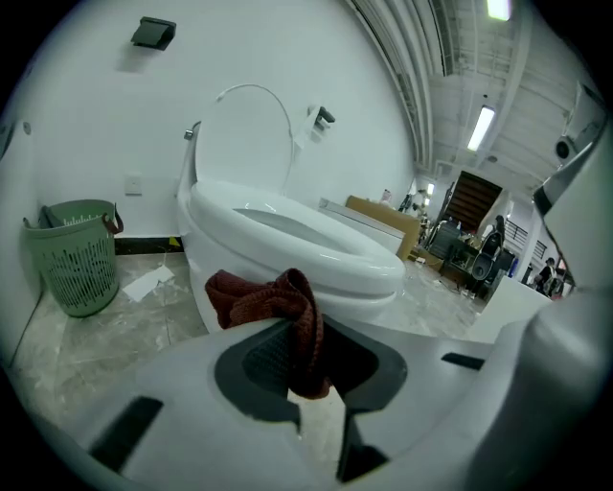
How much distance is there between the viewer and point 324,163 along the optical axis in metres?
1.16

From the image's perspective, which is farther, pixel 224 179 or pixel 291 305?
pixel 224 179

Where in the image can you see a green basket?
(74, 254)

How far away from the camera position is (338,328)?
0.08 meters

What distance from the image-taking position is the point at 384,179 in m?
2.17

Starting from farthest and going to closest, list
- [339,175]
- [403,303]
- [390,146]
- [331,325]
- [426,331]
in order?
[390,146]
[339,175]
[403,303]
[426,331]
[331,325]

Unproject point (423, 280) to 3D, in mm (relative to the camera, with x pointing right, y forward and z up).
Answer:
(1704, 1710, -533)

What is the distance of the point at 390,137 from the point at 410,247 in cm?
174.9

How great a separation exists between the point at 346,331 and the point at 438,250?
4.41 m

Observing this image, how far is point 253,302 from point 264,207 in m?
0.36

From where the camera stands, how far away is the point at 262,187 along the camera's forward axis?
49.8 cm

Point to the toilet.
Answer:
[315,258]

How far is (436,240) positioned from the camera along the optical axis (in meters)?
3.00

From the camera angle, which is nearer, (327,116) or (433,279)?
(327,116)

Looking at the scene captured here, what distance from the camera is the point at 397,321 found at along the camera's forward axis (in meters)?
0.74

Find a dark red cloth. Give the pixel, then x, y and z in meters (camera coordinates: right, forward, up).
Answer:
[259, 299], at (-0.035, 0.102, -0.042)

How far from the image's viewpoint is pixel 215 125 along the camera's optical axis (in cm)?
32.2

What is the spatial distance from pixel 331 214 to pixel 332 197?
17.73 inches

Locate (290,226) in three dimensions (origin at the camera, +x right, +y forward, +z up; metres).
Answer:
(-0.046, 0.432, 0.051)

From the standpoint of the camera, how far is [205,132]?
0.31 m
